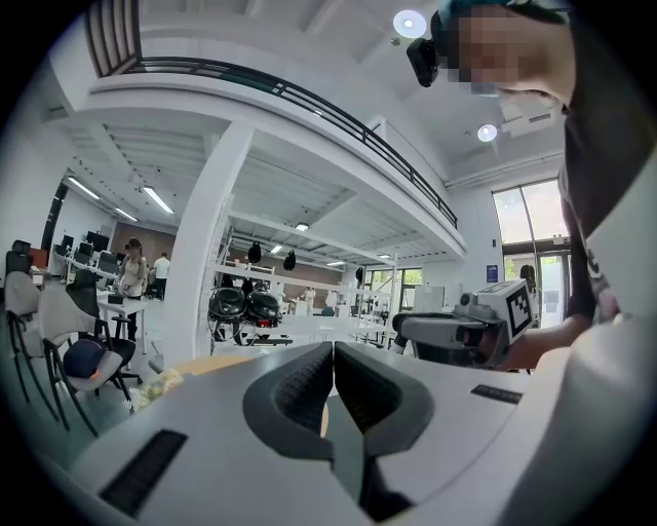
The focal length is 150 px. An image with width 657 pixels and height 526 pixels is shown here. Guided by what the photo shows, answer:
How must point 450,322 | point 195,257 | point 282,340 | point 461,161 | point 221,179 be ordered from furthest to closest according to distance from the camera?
1. point 461,161
2. point 282,340
3. point 221,179
4. point 195,257
5. point 450,322

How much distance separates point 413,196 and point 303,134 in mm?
1725

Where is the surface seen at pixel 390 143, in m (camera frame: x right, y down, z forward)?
(1.298, -2.589, 2.715)

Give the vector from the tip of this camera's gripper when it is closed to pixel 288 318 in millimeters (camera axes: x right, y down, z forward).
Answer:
(-440, 530, 1435)

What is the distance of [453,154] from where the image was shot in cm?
323.7

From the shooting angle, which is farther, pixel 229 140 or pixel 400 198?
pixel 400 198

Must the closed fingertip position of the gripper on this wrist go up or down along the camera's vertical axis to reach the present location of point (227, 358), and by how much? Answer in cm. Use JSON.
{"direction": "down", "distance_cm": 39.3}

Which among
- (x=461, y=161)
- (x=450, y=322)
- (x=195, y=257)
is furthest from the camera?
(x=461, y=161)

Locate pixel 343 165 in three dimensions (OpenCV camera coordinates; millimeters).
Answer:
(138, -1026, 1466)

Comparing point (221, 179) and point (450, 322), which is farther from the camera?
point (221, 179)

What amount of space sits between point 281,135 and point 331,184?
1057 mm

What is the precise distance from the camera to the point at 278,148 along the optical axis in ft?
4.134

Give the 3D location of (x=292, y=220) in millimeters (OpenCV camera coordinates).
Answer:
(-877, -995, 3436)

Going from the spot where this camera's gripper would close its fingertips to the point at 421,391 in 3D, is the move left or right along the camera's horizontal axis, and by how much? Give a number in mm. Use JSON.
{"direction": "right", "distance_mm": 30}

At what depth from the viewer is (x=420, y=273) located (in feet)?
15.568

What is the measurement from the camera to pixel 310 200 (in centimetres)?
260.1

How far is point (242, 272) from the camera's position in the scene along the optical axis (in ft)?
3.452

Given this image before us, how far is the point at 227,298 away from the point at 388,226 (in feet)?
10.057

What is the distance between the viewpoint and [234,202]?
2893mm

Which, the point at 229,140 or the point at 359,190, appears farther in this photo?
the point at 359,190

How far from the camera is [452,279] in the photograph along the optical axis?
3.663 m

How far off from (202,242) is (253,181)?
1.823 m

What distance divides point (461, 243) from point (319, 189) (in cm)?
362.0

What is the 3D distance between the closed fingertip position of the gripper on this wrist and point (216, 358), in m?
0.789

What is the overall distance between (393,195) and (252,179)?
2123 millimetres

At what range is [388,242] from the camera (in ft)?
12.251

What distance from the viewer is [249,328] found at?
1.042 metres
